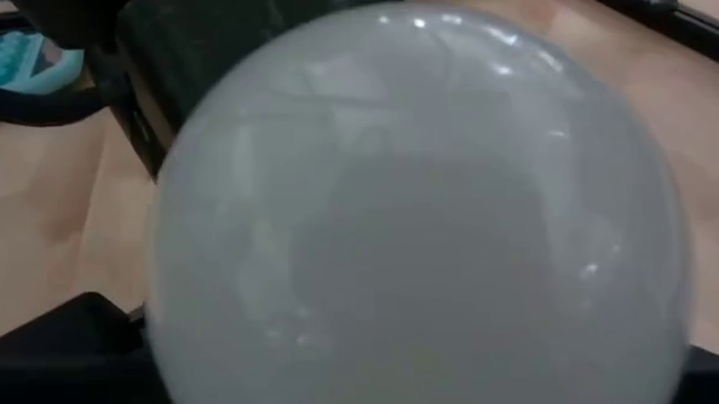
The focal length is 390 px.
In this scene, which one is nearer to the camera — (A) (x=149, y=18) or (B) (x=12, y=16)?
(A) (x=149, y=18)

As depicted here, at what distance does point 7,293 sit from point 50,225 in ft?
0.15

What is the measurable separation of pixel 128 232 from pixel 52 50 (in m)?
0.25

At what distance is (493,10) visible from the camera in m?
0.44

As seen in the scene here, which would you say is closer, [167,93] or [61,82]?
[167,93]

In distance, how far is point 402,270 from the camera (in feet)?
0.17

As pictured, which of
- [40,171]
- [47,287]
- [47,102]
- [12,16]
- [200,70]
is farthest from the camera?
[12,16]

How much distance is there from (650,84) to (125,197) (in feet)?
1.35

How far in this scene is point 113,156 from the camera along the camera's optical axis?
0.29 m

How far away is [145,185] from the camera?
0.862 feet

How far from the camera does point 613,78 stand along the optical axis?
0.34m

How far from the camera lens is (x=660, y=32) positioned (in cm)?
38.4

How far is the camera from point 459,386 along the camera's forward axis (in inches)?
2.01

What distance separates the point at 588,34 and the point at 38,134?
501mm

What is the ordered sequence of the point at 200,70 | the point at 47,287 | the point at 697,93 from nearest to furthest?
the point at 200,70 → the point at 47,287 → the point at 697,93

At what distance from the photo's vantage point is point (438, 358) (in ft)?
0.17

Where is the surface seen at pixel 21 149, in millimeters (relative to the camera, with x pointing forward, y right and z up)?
(296, -255, 40)

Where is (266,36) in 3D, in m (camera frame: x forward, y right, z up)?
(0.076, -0.018, 0.032)

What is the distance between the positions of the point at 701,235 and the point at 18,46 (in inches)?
21.34

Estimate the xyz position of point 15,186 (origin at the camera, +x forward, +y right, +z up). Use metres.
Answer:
(0.267, -0.235, 0.010)

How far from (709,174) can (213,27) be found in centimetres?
30.9

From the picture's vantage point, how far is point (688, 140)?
0.28 metres

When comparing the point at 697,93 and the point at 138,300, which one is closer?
the point at 138,300
